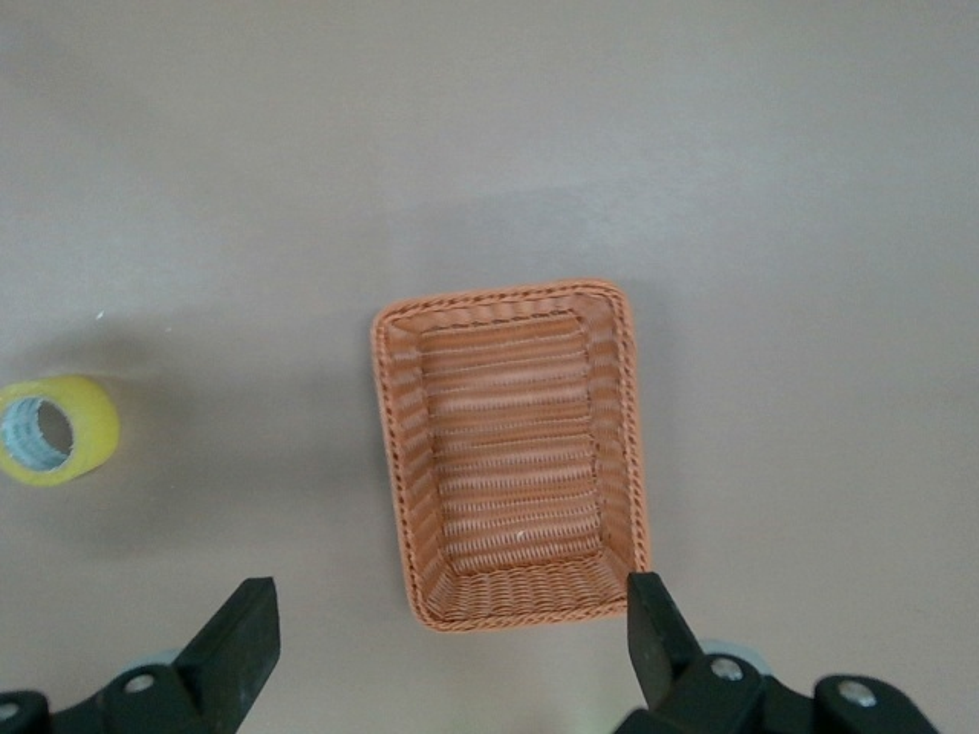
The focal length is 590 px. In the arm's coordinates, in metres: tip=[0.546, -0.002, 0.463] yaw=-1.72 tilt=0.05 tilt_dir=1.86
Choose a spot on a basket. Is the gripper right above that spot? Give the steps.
Basket: pixel (508, 386)
Where the gripper would land: (498, 369)
Offset right in the image ≈ 0.010 m
Offset up in the image ≈ -0.017 m
Image right, in the arm's axes = (cos(yaw), sin(yaw)) = (cos(-1.72), sin(-1.72)) = (-0.149, -0.989)
Image up, in the arm's axes = (-sin(yaw), cos(yaw)) = (0.989, -0.149)
Move = offset right × image right + offset up × image up = 0.010 × (-0.149, -0.989) + (-0.017) × (0.989, -0.149) = (-0.018, -0.007) m
Goal = tip + move = (0.546, -0.002) + (-0.018, -0.007) = (0.528, -0.009) m
Distance to move = √((-0.018)² + (-0.007)²) = 0.019 m
Lined up (within 0.02 m)? 0.019 < 0.02, so yes
